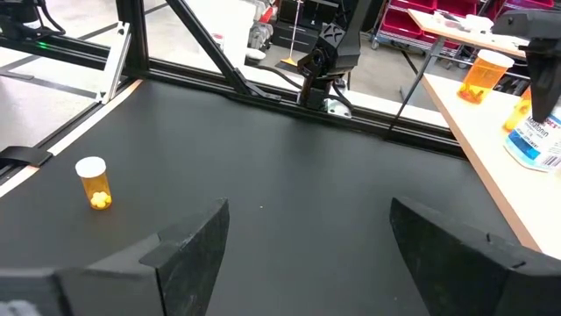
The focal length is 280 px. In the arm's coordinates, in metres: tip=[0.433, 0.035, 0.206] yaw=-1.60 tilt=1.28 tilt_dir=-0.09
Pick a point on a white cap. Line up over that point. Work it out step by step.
White cap: at (90, 166)
Where the gripper would land: below the picture
Gap right in the picture ~ -0.193 m
Gap up in the picture ~ 0.158 m
Picture right, in the arm's axes = (cos(yaw), sin(yaw)) = (cos(-1.60), sin(-1.60)) = (-0.029, -1.000)
Picture up, in the arm's axes = (-sin(yaw), cos(yaw)) = (1.000, -0.029)
Move = gap right * picture right + gap up * picture up = -0.193 * (-0.029, -1.000) + 0.158 * (1.000, -0.029) = (0.164, 0.188) m
Target = tip + move = (0.433, 0.035) + (0.164, 0.188) = (0.597, 0.223) m
Length of the move = sqrt(0.164**2 + 0.188**2) = 0.249 m
Lined up before the move (within 0.02 m)? 0.249 >= 0.02, so no
